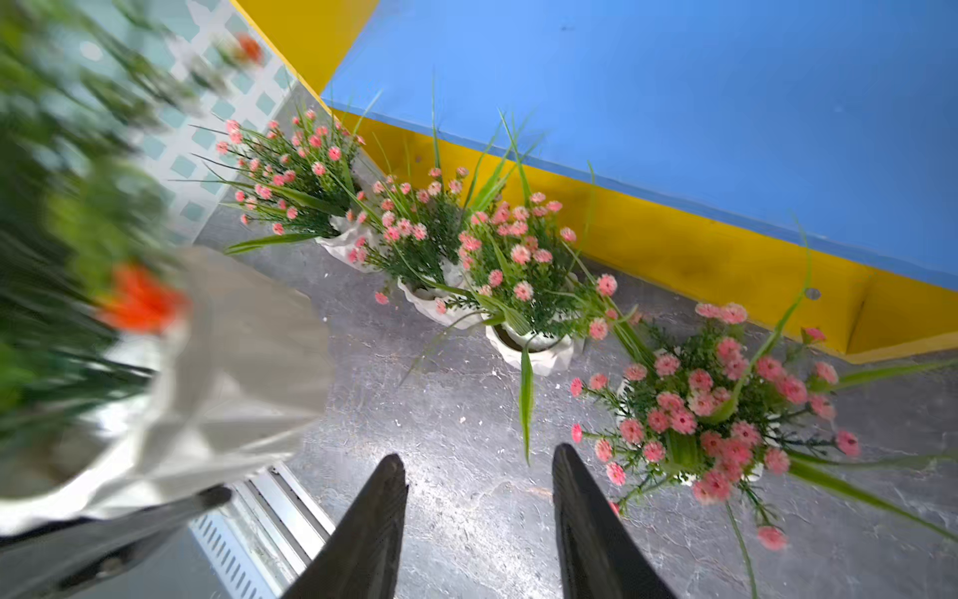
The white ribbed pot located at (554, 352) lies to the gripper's right.
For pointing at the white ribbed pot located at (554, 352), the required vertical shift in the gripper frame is down.
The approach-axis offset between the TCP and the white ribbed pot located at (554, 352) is 5.9 in.
